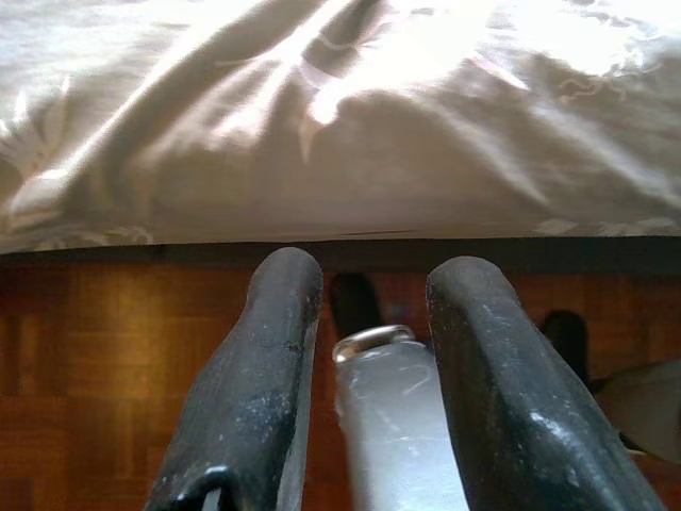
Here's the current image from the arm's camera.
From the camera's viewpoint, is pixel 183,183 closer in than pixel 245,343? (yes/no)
no
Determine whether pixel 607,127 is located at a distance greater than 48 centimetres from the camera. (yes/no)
no
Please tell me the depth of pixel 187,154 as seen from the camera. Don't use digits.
twenty-two centimetres
